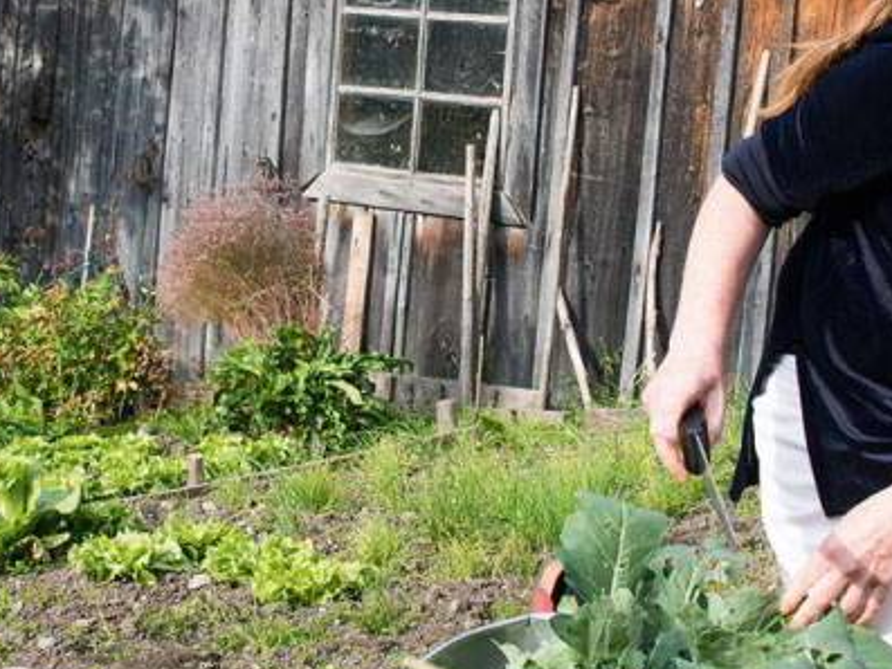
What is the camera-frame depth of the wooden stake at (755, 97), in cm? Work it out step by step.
Edge pixels: (767, 49), (748, 135)
True size parallel to the image plane ≈ 34.7 cm
Size in pixels = sqrt((767 - 748)^2 + (135 - 49)^2) = 88 px
Focal length ≈ 1600 px
Depth = focal length * true size / size in pixels = 1600 * 34.7 / 88 = 630.9 cm
